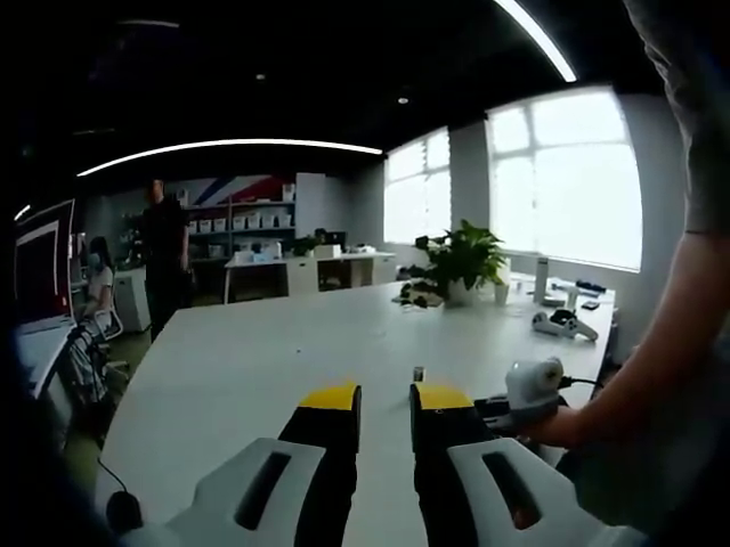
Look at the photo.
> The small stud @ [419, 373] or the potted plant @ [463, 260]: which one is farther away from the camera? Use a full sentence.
Between the small stud @ [419, 373] and the potted plant @ [463, 260], the one lying at greater depth is the potted plant.
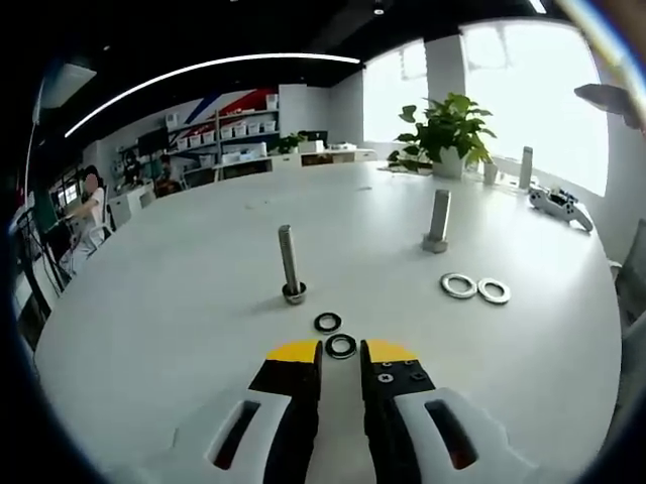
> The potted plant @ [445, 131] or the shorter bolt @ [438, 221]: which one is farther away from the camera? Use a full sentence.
Between the potted plant @ [445, 131] and the shorter bolt @ [438, 221], the one lying at greater depth is the potted plant.
